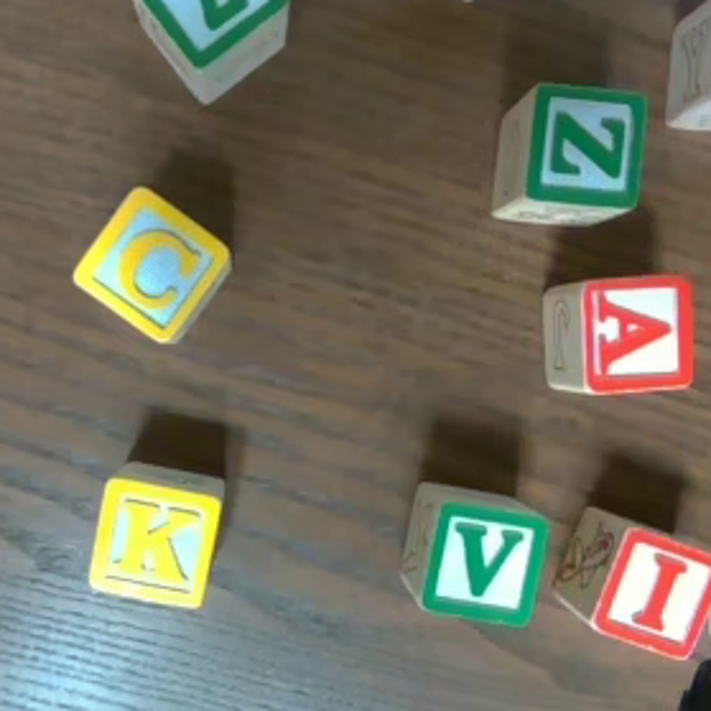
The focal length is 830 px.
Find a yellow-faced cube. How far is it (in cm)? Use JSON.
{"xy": [154, 271], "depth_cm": 20.9}
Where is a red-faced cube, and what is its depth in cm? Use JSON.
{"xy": [617, 322], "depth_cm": 21.4}
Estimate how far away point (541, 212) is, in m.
0.227
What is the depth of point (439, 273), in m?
0.241
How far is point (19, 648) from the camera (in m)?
0.245
